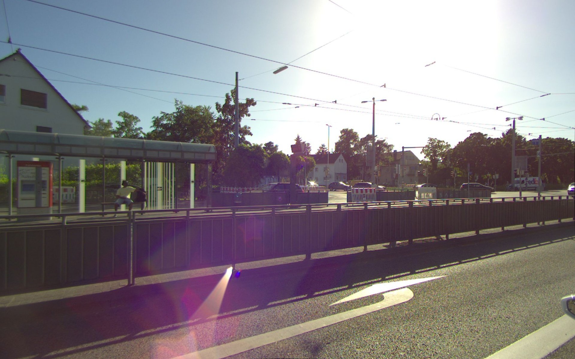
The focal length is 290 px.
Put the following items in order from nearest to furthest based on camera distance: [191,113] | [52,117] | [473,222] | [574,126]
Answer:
[473,222] → [574,126] → [52,117] → [191,113]

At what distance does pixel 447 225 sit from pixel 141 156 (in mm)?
11547

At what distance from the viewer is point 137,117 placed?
140 ft

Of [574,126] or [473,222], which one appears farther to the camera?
[574,126]

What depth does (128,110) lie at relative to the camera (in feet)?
136

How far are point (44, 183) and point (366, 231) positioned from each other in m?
11.1

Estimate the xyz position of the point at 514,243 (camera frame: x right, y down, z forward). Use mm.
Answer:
(5545, 1467, 7274)

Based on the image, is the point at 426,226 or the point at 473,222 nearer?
the point at 426,226

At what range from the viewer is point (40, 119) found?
2520 cm

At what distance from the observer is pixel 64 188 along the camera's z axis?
18687 millimetres

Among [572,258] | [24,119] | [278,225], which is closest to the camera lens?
[278,225]

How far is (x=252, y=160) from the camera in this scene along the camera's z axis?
24.8 m

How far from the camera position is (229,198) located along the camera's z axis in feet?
47.6

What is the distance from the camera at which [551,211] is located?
11.0m

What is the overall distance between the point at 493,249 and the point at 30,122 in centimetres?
3246

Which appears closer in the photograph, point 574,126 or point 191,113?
point 574,126

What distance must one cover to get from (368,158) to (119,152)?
112 feet

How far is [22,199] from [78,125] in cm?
2117

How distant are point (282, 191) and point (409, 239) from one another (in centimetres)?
970

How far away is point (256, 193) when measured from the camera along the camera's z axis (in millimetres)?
15233

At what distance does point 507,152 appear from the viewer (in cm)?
6382

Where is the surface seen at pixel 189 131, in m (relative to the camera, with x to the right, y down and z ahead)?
(-17.77, -8.59, 52.10)

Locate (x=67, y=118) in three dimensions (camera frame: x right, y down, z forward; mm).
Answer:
(-20195, -5553, 26834)
